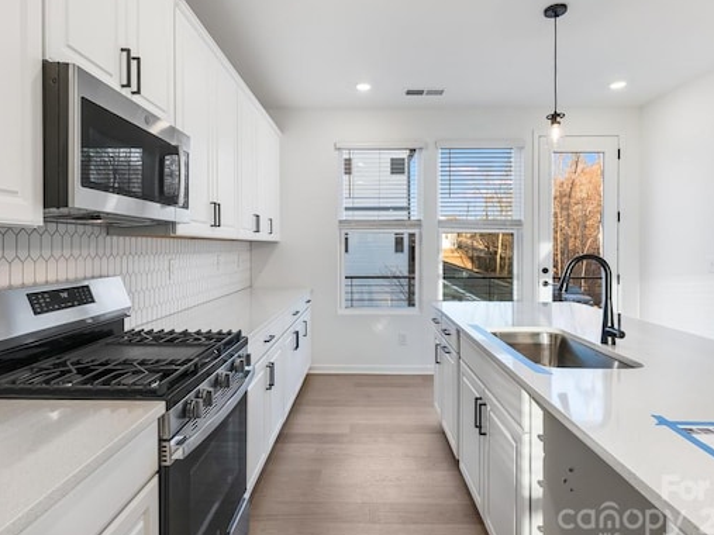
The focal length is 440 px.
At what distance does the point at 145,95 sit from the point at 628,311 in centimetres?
476

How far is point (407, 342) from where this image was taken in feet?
14.8

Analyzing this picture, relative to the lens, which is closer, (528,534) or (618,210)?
(528,534)

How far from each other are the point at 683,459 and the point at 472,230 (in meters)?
3.80

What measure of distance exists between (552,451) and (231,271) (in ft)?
10.0

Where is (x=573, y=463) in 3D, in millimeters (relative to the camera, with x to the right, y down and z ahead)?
(670, 605, 1360)

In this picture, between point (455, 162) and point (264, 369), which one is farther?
point (455, 162)

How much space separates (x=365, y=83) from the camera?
3.73 m

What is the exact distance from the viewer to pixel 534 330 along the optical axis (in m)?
2.25

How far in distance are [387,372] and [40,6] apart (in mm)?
4007

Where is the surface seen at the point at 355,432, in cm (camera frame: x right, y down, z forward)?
(-1, 115, 306)

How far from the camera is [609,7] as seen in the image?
2.57 m

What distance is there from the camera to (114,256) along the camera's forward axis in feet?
6.56

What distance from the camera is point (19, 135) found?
1.02 metres

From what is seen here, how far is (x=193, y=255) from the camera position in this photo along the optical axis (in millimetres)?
2939

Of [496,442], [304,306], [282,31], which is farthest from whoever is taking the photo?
[304,306]

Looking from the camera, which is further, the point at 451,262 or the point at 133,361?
the point at 451,262

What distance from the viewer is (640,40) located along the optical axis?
2985 mm

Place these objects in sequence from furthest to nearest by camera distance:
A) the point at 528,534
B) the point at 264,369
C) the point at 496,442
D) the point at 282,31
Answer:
the point at 282,31 > the point at 264,369 > the point at 496,442 > the point at 528,534

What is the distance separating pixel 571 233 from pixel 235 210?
3.43 m

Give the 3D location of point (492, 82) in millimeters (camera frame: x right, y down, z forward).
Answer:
(1163, -1594, 3710)

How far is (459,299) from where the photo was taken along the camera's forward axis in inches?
179

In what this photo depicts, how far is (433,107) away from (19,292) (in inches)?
154
